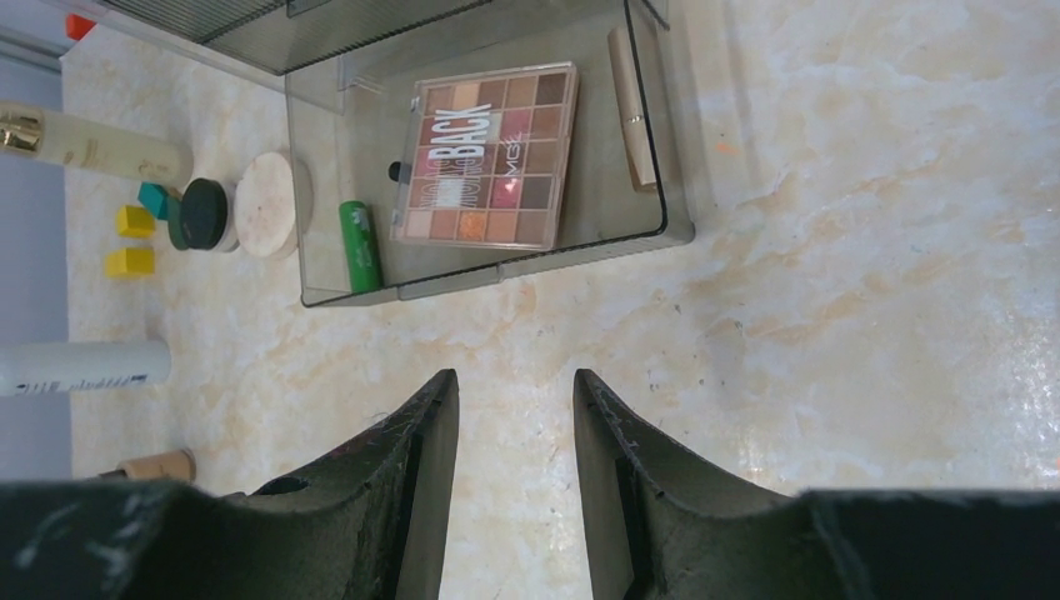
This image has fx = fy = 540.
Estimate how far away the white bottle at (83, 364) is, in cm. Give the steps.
Actual size: about 4.1 cm
Edges: (82, 343), (86, 389)
Size in pixels = sqrt((86 - 82)^2 + (389 - 343)^2) = 46 px
Distance = focal length * actual size / size in pixels = 540 * 4.1 / 46 = 48.1 cm
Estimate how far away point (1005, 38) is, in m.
0.204
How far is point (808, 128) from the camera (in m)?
0.239
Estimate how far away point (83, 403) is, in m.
0.641
